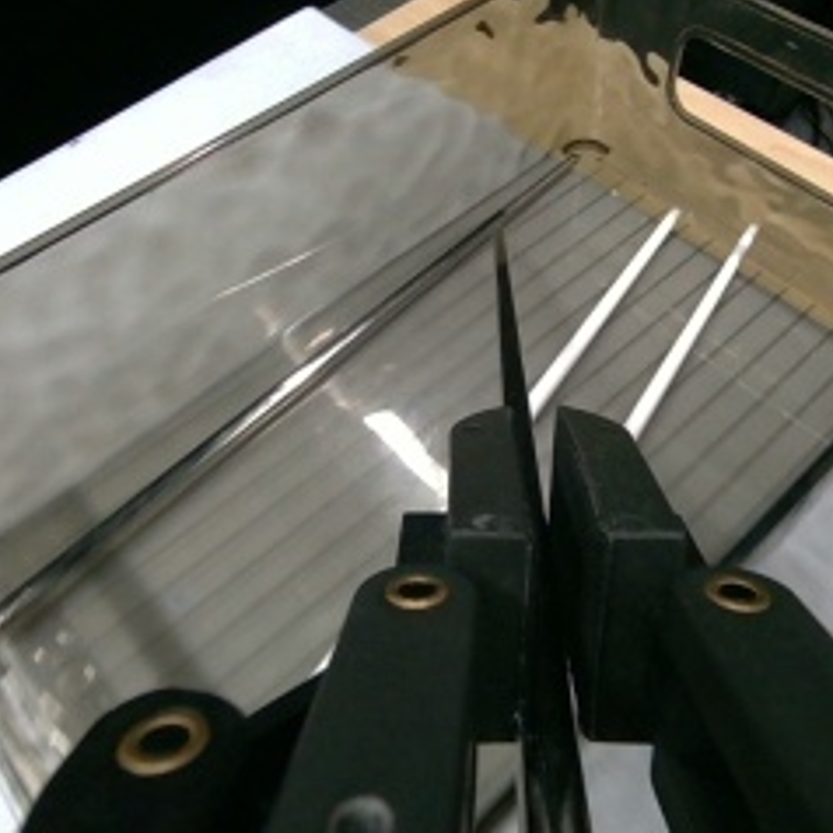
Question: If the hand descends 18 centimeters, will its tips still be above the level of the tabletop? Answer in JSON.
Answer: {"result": false}

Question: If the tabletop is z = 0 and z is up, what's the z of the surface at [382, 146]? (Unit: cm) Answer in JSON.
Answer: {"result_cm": 4}

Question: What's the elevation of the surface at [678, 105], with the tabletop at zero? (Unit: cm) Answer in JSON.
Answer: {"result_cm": 3}

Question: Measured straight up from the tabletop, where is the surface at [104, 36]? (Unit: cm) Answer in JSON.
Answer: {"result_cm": 0}

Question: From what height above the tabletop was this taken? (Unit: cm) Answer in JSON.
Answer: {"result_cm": 20}

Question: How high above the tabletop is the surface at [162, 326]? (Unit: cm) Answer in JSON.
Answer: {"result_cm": 3}

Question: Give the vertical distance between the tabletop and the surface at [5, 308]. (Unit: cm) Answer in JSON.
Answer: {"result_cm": 6}

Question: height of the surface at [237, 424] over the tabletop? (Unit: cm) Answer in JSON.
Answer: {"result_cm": 0}

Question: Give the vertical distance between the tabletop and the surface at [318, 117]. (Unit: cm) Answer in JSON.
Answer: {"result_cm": 6}

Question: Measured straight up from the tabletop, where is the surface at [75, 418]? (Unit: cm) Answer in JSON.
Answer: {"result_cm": 2}

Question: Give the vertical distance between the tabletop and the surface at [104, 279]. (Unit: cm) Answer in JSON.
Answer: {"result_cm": 6}

